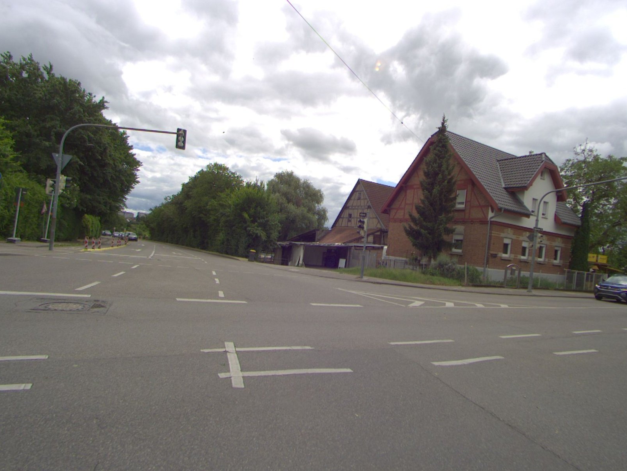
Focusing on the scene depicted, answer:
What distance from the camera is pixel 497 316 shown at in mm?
10958

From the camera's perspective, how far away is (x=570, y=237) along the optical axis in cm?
2922

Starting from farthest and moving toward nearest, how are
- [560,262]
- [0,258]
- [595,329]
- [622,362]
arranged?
1. [560,262]
2. [0,258]
3. [595,329]
4. [622,362]

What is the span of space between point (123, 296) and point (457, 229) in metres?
21.2

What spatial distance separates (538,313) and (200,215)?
54.3 metres

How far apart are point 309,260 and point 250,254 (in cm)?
800

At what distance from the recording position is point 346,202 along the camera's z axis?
5173cm

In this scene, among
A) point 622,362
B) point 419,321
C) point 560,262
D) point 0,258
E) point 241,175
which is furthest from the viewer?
point 241,175

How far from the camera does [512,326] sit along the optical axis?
31.0 ft

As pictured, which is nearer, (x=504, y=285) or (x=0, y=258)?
(x=0, y=258)

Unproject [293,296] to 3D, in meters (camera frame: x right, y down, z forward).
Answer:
(-0.57, 1.66, 10.90)

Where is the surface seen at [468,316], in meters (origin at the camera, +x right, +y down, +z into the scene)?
(4.20, 2.11, 10.25)

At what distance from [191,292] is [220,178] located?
54.1 metres

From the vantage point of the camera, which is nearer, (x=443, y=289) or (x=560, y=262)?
(x=443, y=289)

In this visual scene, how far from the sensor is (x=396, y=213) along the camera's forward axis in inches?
1277

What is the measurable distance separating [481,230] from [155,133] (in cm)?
2023

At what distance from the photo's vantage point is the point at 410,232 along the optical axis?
25433mm

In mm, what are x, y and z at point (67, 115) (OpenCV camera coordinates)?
(-21517, -10109, 34927)

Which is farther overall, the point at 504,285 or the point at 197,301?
the point at 504,285

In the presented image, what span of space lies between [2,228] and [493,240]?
98.4ft

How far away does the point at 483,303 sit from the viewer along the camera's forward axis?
1397cm

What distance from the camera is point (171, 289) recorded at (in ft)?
31.7

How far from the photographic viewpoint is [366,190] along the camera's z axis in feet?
160
